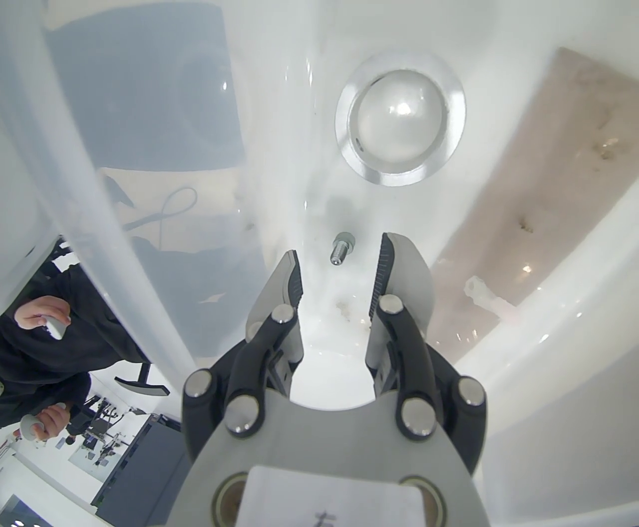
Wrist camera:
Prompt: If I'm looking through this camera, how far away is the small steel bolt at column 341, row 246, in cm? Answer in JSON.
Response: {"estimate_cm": 13.7}

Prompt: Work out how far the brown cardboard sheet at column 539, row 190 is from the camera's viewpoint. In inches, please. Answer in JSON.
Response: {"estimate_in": 4.2}

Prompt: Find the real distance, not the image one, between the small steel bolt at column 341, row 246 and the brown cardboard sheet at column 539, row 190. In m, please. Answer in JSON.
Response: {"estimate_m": 0.096}

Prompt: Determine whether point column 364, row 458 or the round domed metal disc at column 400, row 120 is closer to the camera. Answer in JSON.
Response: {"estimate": "point column 364, row 458"}

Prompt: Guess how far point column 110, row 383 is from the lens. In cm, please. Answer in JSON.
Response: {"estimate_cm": 366.0}

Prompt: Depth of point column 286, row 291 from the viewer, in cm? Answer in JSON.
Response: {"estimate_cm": 9.9}

